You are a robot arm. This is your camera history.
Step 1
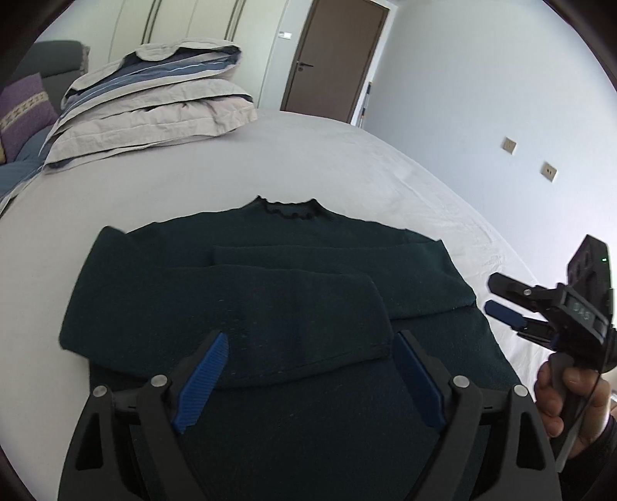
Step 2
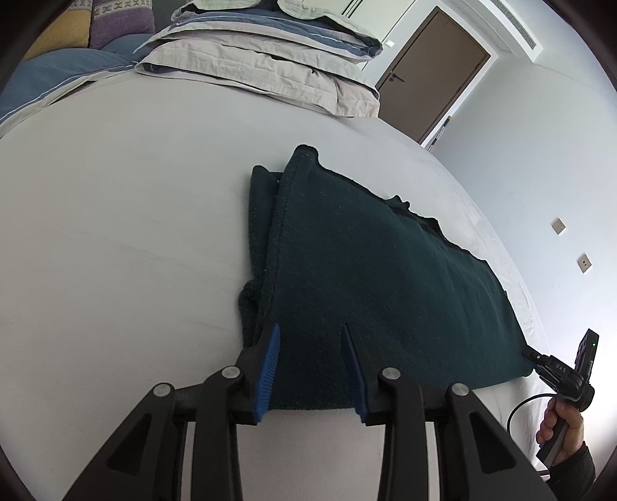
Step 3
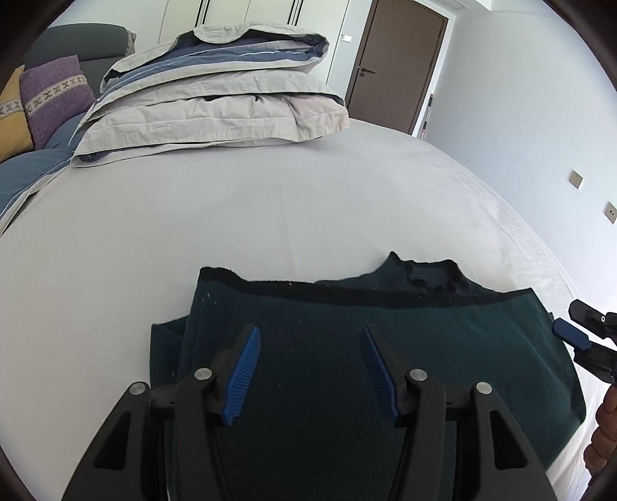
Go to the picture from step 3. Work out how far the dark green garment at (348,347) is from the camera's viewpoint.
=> 16.3 cm
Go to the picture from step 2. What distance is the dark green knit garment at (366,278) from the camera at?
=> 19.6 cm
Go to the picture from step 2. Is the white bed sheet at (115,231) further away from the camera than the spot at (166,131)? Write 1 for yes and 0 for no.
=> 0
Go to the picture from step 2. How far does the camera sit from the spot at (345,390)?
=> 13.4 cm
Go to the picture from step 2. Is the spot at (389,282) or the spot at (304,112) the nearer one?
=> the spot at (389,282)
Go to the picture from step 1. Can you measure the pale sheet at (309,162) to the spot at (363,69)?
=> 258.2 cm
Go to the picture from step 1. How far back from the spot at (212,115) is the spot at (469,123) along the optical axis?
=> 62.4 cm
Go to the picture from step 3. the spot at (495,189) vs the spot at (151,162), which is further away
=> the spot at (495,189)
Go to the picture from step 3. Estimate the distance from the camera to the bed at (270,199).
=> 32.4 cm
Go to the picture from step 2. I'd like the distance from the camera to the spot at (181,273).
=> 14.1 cm
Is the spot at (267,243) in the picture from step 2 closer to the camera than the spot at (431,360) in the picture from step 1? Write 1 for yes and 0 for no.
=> 0
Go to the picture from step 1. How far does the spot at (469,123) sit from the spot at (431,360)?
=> 186.3 cm
